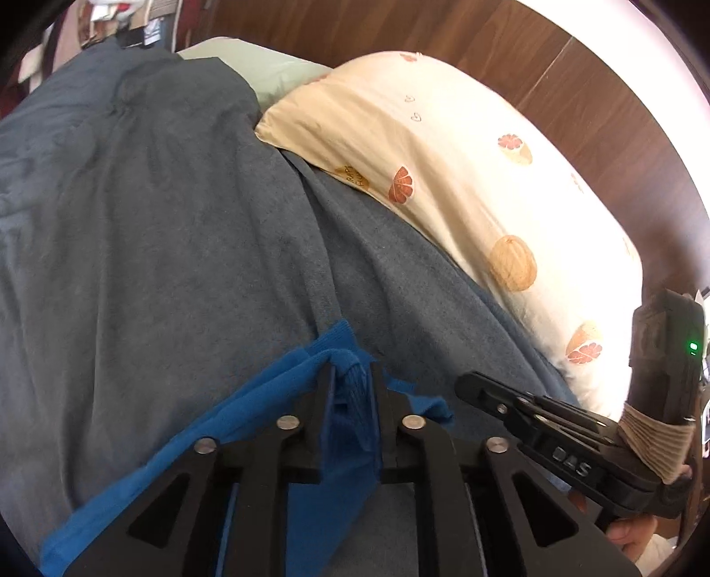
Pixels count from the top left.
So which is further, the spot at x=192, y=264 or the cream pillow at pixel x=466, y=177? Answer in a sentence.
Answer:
I think the cream pillow at pixel x=466, y=177.
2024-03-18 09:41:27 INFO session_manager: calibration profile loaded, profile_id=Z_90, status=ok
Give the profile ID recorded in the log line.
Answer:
The profile ID is Z_90.
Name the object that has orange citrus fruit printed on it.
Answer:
It is a cream pillow.
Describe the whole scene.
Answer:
A gripper is holding a piece of blue fabric over a bed with a grey cover. Two pillows, one with a fruit print and one pale green, lie near a dark brown wooden panel. Part of a hand and a black device with a green light can be seen on the right.
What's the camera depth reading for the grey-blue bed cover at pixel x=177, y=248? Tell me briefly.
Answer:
About 21.0cm from the camera.
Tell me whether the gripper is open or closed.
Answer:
The gripper is mostly closed, pinching the cloth between its fingers.
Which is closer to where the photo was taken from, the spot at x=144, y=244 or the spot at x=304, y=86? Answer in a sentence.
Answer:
The spot at x=144, y=244 sits closer.
